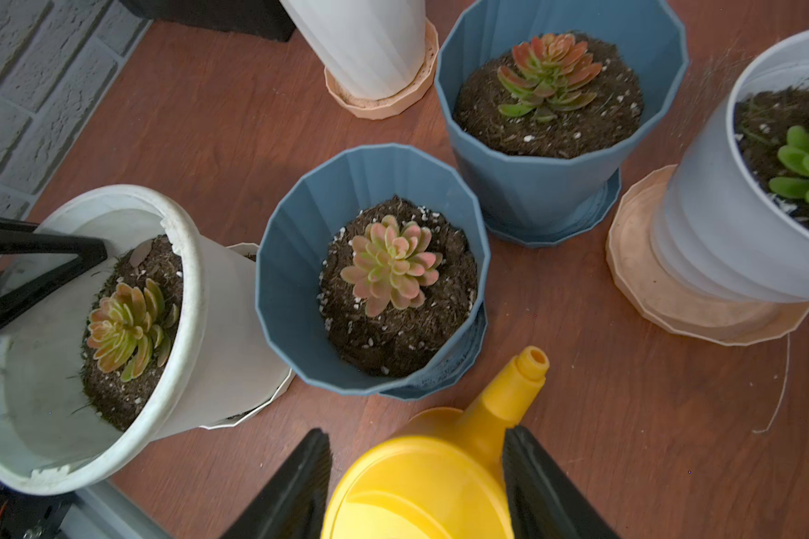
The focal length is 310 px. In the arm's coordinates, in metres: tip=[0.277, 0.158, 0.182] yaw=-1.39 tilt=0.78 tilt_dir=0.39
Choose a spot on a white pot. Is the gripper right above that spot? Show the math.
White pot: pixel (729, 245)
Going straight down, the gripper lands at: (461, 401)
Offset right in the picture ≈ 0.151 m
Offset up in the picture ≈ 0.083 m
Picture right, in the arm's axes = (cos(yaw), sin(yaw)) = (cos(-1.39), sin(-1.39)) = (0.180, -0.984)
Picture up, in the arm's axes = (-sin(yaw), cos(yaw)) = (0.984, 0.180)
Move = offset right × picture right + offset up × picture up = 0.151 × (0.180, -0.984) + 0.083 × (0.984, 0.180) = (0.109, -0.134) m
Goal = tip + move = (0.277, 0.158) + (0.109, -0.134) = (0.386, 0.024) m
Distance to move = √(0.109² + (-0.134)²) = 0.173 m
Lined up (within 0.02 m)? 0.173 ≥ 0.02, so no
